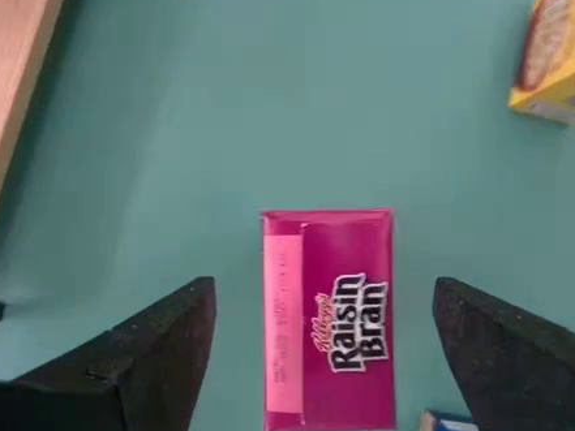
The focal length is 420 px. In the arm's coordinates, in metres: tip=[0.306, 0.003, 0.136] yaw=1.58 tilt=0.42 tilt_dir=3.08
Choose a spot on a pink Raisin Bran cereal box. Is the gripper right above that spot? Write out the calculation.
Pink Raisin Bran cereal box: at (329, 336)
Where the gripper would land: (319, 288)
Gap right in the image: about 0.003 m
Gap up in the image: about -0.014 m
Image right, in the arm's axes = (cos(yaw), sin(yaw)) = (cos(1.58), sin(1.58)) = (-0.009, 1.000)
Image up, in the arm's axes = (-sin(yaw), cos(yaw)) = (-1.000, -0.009)
Move = gap right * image right + gap up * image up = 0.003 * (-0.009, 1.000) + (-0.014) * (-1.000, -0.009) = (0.014, 0.003) m
New position = tip + move = (0.306, 0.003) + (0.014, 0.003) = (0.320, 0.006) m
Distance to move = sqrt(0.014^2 + 0.003^2) = 0.014 m
Lined up (within 0.02 m)? 0.014 < 0.02, so yes
